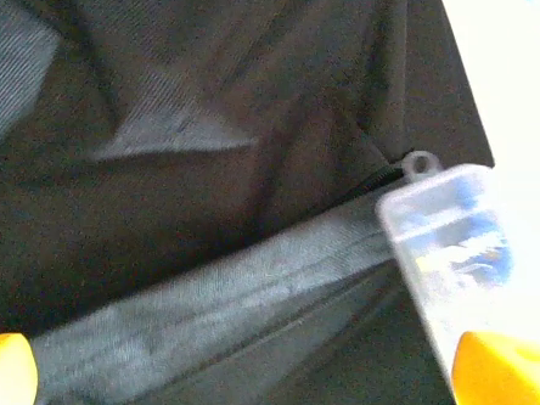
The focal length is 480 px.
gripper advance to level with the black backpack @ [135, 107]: 8.1 cm
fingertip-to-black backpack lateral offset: 3.5 cm to the left
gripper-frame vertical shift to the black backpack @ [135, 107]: 2.4 cm up
